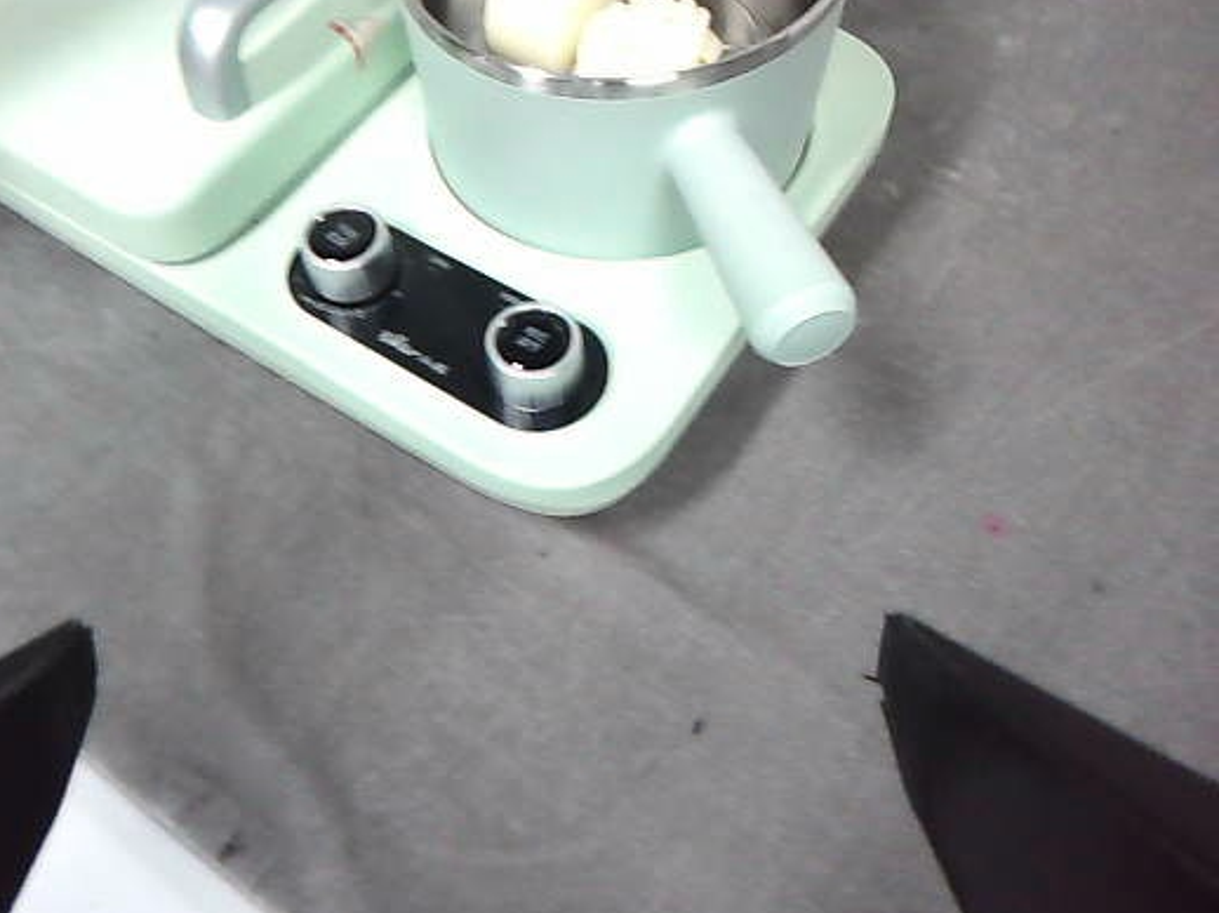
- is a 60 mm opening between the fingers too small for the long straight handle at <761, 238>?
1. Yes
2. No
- 2
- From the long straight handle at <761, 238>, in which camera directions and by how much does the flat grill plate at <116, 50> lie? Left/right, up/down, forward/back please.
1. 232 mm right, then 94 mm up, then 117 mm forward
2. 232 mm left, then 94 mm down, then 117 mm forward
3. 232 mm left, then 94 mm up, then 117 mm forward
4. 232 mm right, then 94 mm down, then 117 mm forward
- 3
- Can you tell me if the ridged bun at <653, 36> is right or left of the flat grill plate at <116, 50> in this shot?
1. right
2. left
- 1
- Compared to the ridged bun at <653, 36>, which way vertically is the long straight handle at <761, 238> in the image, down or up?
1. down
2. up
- 1
